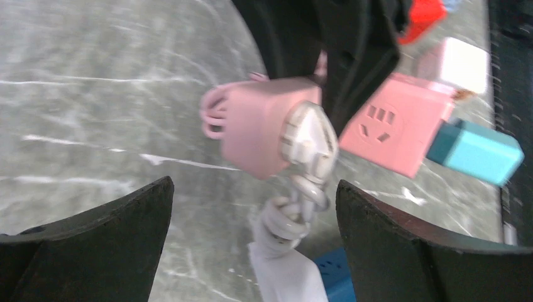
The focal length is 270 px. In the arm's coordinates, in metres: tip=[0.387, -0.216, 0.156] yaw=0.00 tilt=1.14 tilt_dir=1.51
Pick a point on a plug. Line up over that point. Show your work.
Plug: at (309, 141)
Spot straight below the gripper: (254, 184)
Gap right in the image ≈ 0.024 m
Gap up in the image ≈ 0.018 m
Image right, in the arm's axes = (cos(yaw), sin(yaw)) = (cos(0.00), sin(0.00)) = (1.000, 0.000)
Image up, in the arm's axes = (-sin(yaw), cos(yaw)) = (0.000, 1.000)
Move = gap right × image right + gap up × image up = 0.024 × (1.000, 0.000) + 0.018 × (0.000, 1.000) = (0.024, 0.018) m
Target = tip + move = (0.387, -0.216) + (0.024, 0.018) = (0.411, -0.198) m
Distance to move = √(0.024² + 0.018²) = 0.030 m
Lined up to begin with (within 0.02 m)? 0.030 ≥ 0.02, so no
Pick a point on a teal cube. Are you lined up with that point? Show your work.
Teal cube: at (478, 151)
Spot straight below the gripper: (254, 184)
Gap right in the image ≈ 0.137 m
Gap up in the image ≈ 0.022 m
Image right, in the arm's axes = (cos(yaw), sin(yaw)) = (cos(0.00), sin(0.00)) = (1.000, 0.000)
Image up, in the arm's axes = (-sin(yaw), cos(yaw)) = (0.000, 1.000)
Move = gap right × image right + gap up × image up = 0.137 × (1.000, 0.000) + 0.022 × (0.000, 1.000) = (0.137, 0.022) m
Target = tip + move = (0.387, -0.216) + (0.137, 0.022) = (0.524, -0.194) m
Distance to move = √(0.137² + 0.022²) = 0.139 m
Lined up (within 0.02 m)? 0.139 ≥ 0.02, so no
